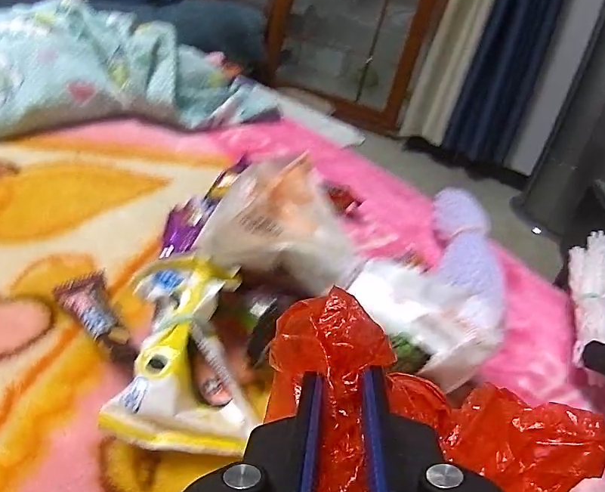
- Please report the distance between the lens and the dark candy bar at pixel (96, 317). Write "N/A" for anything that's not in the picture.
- Estimated at 22.1 cm.
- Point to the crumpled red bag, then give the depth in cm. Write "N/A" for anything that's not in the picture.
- (337, 370), 12.0 cm
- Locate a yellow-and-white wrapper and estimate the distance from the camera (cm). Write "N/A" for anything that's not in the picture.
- (171, 370), 18.7 cm
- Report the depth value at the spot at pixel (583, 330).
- The camera is 27.3 cm from the spot at pixel (583, 330).
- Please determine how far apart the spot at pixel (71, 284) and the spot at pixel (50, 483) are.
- 12.1 cm
